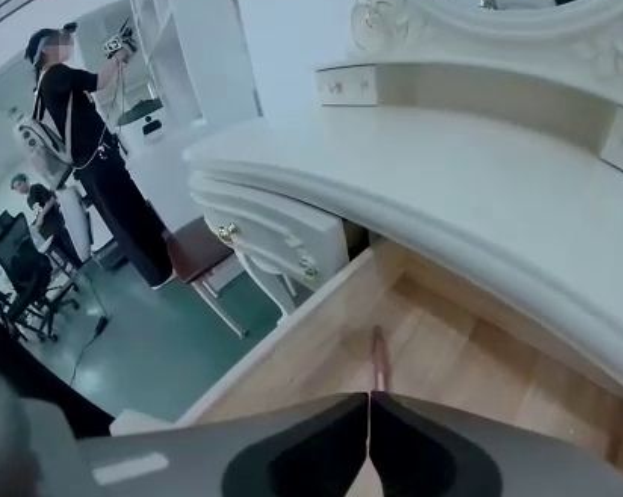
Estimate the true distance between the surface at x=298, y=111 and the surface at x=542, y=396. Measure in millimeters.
I'd say 681 mm.

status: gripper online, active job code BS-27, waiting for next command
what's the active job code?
BS-27

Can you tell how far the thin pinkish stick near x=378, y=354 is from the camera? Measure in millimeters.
The thin pinkish stick near x=378, y=354 sits about 203 mm away.

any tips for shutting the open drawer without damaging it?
push it gently and evenly

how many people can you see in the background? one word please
two

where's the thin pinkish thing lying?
in the open drawer

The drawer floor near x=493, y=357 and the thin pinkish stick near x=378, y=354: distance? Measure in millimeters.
approx 122 mm

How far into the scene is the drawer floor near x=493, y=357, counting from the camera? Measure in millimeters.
That's 163 mm.

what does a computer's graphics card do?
it renders the images that get shown on the screen.

